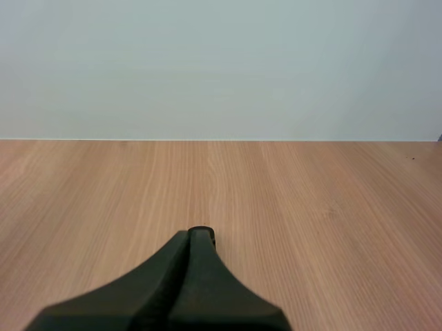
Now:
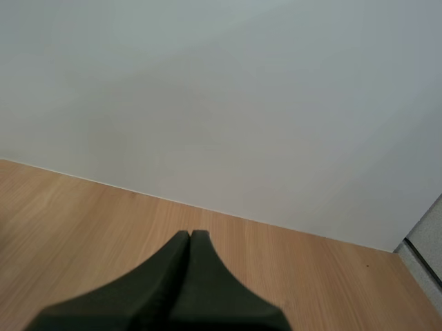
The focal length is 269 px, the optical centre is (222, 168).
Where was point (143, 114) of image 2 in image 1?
[104, 32]
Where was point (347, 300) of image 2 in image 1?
[401, 195]
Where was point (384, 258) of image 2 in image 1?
[430, 148]
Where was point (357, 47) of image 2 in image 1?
out of view
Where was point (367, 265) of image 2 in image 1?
[413, 158]
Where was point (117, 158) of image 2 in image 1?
[93, 103]
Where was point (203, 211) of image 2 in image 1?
[208, 143]
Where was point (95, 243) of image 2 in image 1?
[88, 196]
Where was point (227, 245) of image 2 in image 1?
[245, 169]
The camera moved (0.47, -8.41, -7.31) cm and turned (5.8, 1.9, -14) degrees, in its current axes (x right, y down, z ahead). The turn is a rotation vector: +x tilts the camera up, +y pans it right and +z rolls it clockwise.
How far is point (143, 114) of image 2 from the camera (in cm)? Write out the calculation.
In image 1: (104, 32)
Lens distortion: small
Without the rotation = (104, 32) rotated by (-5.8, -1.9, 14) degrees = (131, 39)
Disparity in y = 39 - 114 = -75 px
Pixels from centre = 39 - 168 = -129 px
Depth = (focal length × move down - pixels from centre × move ahead) / disparity = (269 × (-8.41) - (-129) × (-7.31)) / (-75) = (-2262.29 - 942.99) / (-75) = -3205.28 / (-75) = 42.7 cm
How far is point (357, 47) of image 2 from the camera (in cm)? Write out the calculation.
In image 1: out of view, so can't triangulate
Depth by eye ≈ 35.4 cm
